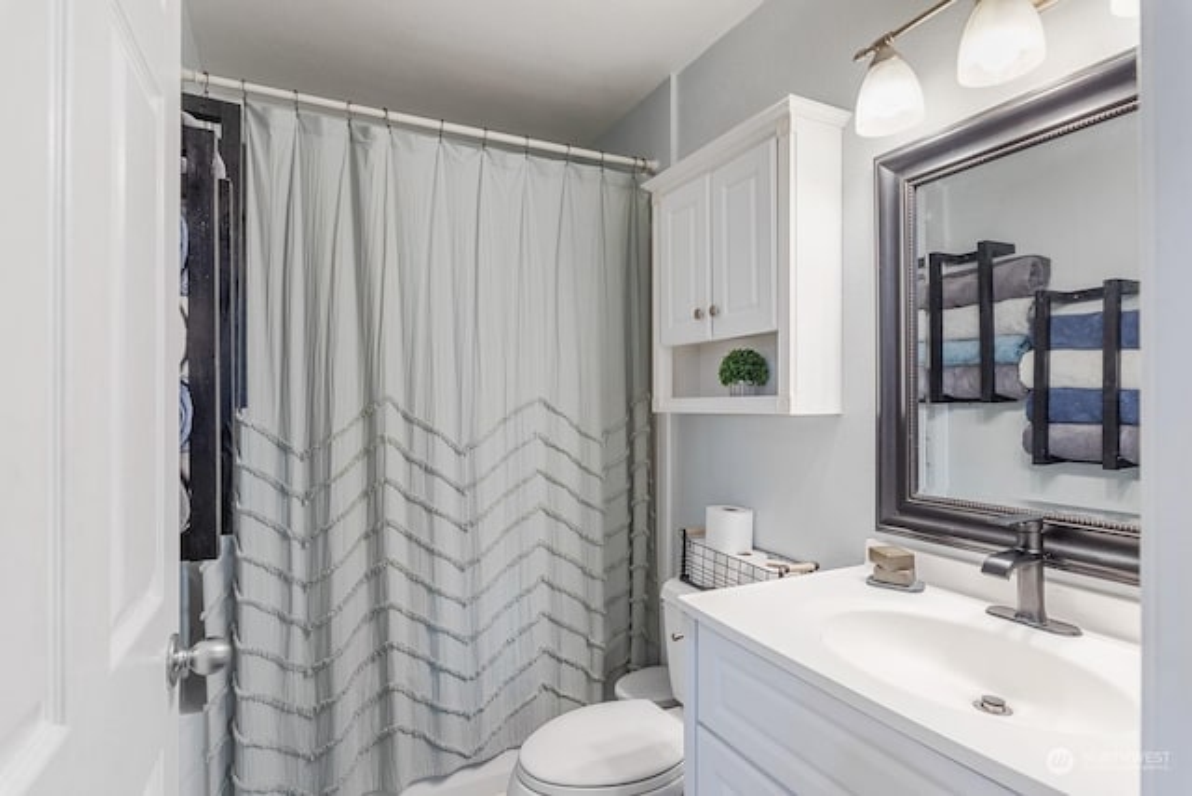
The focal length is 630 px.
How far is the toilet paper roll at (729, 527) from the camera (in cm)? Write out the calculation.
Opposite edges: (729, 504), (729, 554)
Physical size ≈ 14.1 cm
Size in pixels = 554 - 504 = 50 px
Distance from the camera = focal length * physical size / size in pixels = 630 * 14.1 / 50 = 177.7 cm
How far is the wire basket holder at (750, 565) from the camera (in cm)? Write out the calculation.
Opposite edges: (681, 531), (817, 570)
Physical size ≈ 39.1 cm
Size in pixels = sqrt((817 - 681)^2 + (570 - 531)^2) = 141 px
Distance from the camera = focal length * physical size / size in pixels = 630 * 39.1 / 141 = 174.7 cm
